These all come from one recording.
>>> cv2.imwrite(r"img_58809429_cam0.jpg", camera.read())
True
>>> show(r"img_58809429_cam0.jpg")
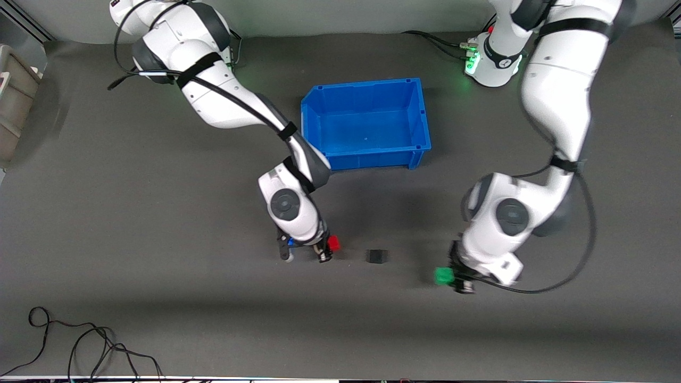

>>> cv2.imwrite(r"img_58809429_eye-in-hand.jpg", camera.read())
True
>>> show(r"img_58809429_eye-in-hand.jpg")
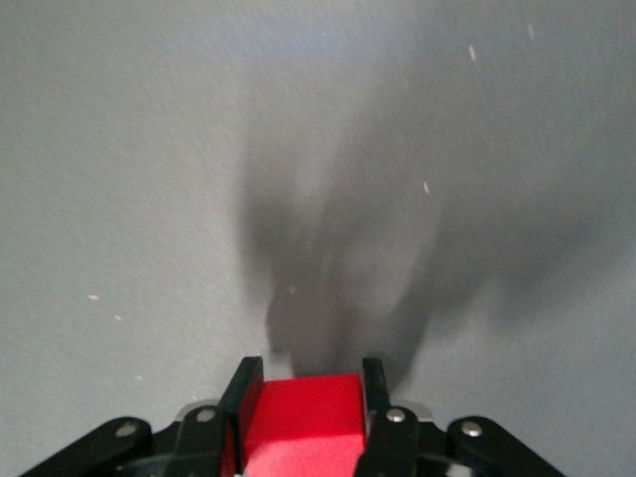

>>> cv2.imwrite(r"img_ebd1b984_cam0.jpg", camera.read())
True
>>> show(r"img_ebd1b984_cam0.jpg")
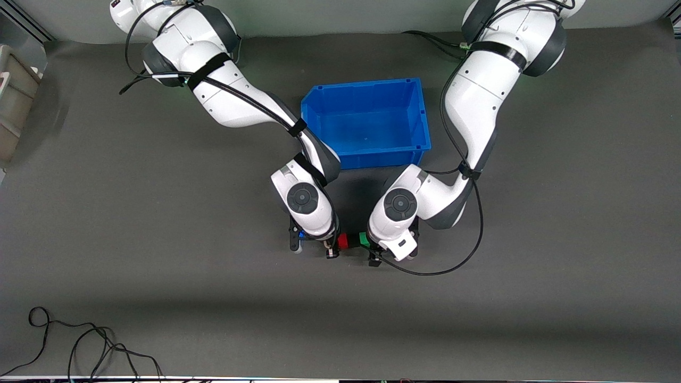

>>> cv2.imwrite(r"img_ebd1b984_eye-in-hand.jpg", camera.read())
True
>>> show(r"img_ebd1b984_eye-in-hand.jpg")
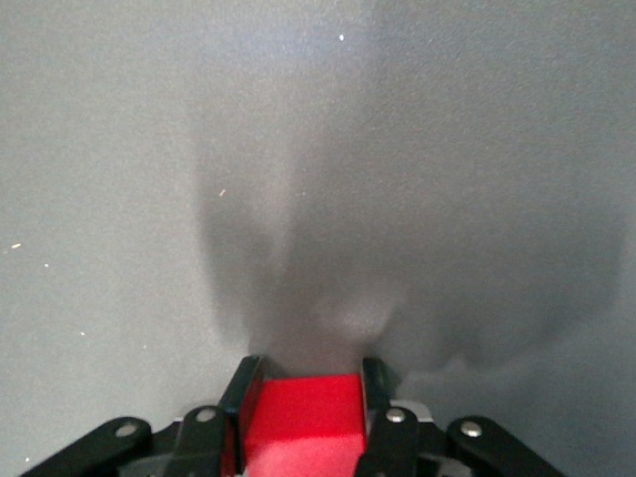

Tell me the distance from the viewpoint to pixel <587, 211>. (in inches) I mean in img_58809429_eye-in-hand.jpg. roughly 5 inches
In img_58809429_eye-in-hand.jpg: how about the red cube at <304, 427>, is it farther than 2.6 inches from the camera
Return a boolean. true
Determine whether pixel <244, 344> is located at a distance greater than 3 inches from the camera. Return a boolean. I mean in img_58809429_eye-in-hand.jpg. true
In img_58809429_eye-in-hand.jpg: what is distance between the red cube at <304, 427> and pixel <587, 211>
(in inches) roughly 4 inches
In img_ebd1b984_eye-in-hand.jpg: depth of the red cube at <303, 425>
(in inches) roughly 5 inches
